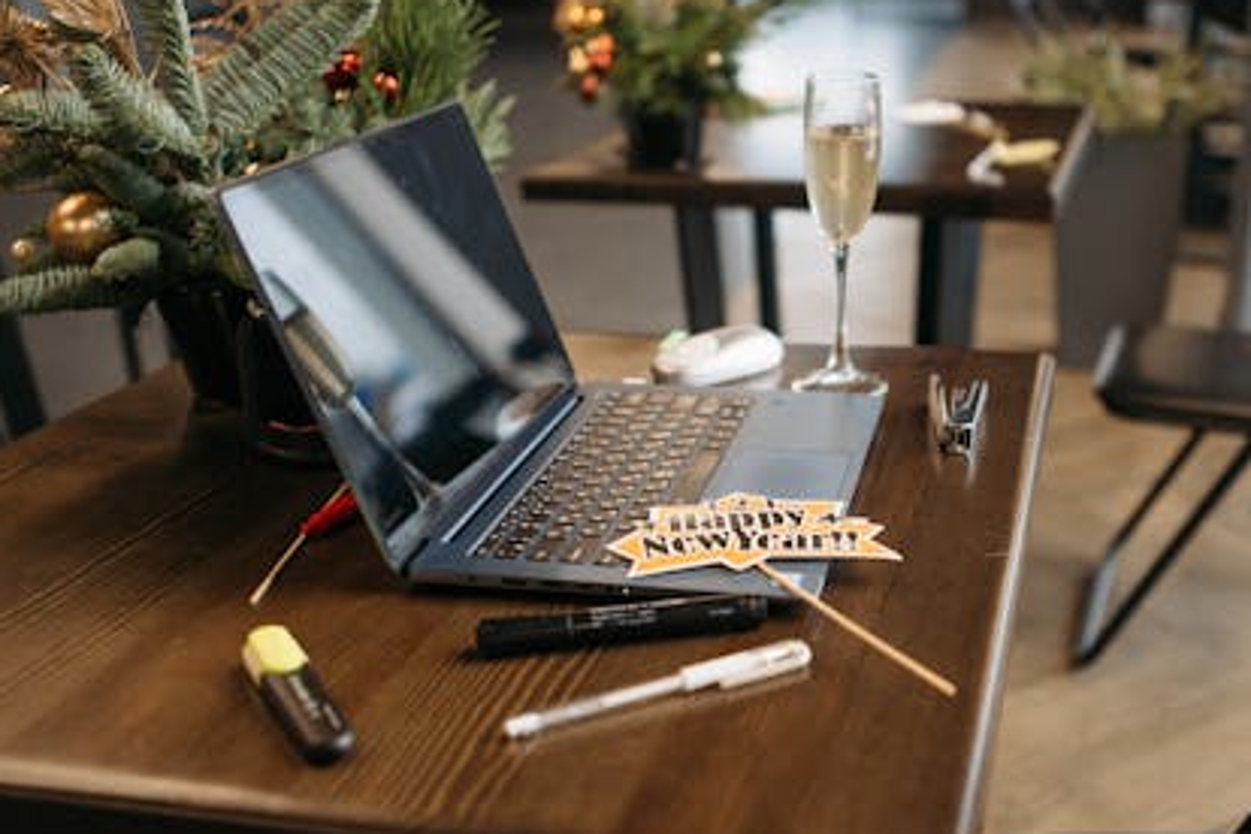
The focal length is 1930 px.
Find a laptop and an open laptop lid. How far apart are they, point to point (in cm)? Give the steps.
Laptop: pixel (497, 382), depth ≈ 106.7 cm
Open laptop lid: pixel (406, 309), depth ≈ 100.4 cm
Offset in the image plane ≈ 5.1 cm
Depth offset = 106.7 − 100.4 = 6.3 cm
Total distance = √(offset in the image plane² + depth offset²) = √(5.1² + 6.3²) = 8.1 cm
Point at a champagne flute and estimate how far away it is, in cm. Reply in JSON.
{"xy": [841, 197], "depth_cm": 121.9}
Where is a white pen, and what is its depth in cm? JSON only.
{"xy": [672, 684], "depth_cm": 86.1}
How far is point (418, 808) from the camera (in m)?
0.800
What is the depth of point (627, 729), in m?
0.842
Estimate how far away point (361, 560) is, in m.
0.981
